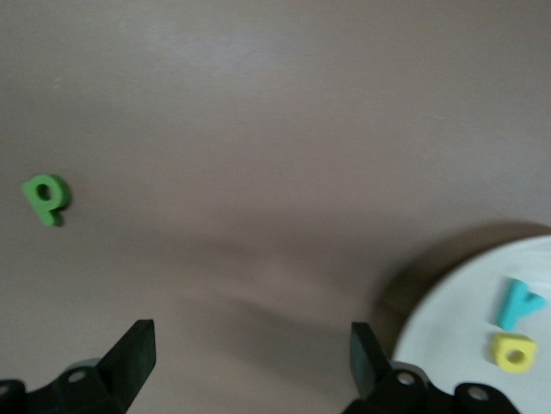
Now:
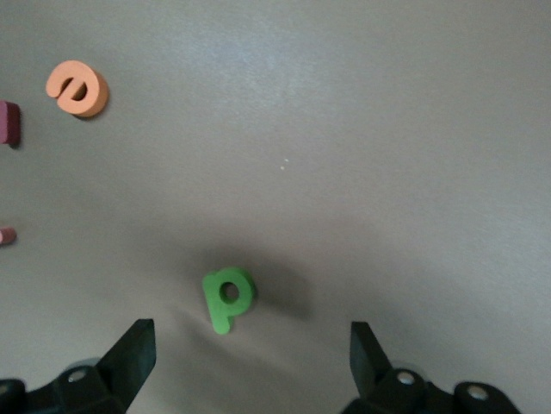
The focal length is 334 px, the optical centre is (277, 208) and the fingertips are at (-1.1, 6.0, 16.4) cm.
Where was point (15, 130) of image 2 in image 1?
out of view
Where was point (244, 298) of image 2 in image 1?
[57, 194]
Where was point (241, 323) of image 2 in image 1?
[70, 218]
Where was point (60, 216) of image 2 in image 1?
out of view
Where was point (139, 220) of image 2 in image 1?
out of view
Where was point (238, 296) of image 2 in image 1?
[52, 193]
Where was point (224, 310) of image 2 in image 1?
[44, 206]
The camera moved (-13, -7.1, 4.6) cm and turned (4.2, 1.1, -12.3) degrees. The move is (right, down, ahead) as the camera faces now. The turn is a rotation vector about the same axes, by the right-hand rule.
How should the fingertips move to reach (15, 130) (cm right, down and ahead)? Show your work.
Match in image 1: out of view, so can't triangulate
Depth: about 17.3 cm
Right of the camera = (x - centre x) * depth / focal length = (15 - 277) * 17.3 / 334 = -13.6 cm
Down from the camera = (y - centre y) * depth / focal length = (130 - 208) * 17.3 / 334 = -4.0 cm
Offset = (right, down, depth) - fingertips = (-13.6, -4.0, 17.3) - (-1.1, 6.0, 16.4) = (-12.5, -10.0, 0.9) cm
Between the fingers? no
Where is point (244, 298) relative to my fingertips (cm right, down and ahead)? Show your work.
Match in image 1: (57, 194)
Lens distortion: small
Without the rotation = (57, 194) rotated by (-4.2, -1.1, 12.3) degrees = (55, 171)
Shift in x = 55 - 244 = -189 px
Pixels from centre = 55 - 277 = -222 px
Depth = (focal length * move right - pixels from centre * move ahead) / shift = (334 * (-13) - (-222) * 4.6) / (-189) = (-4342 - (-1021.2)) / (-189) = -3320.8 / (-189) = 17.6 cm
Right of the camera = (x - centre x) * depth / focal length = (244 - 277) * 17.6 / 334 = -1.7 cm
Down from the camera = (y - centre y) * depth / focal length = (298 - 208) * 17.6 / 334 = 4.7 cm
Offset = (right, down, depth) - fingertips = (-1.7, 4.7, 17.6) - (-1.1, 6.0, 16.4) = (-0.6, -1.3, 1.2) cm
Between the fingers? maybe
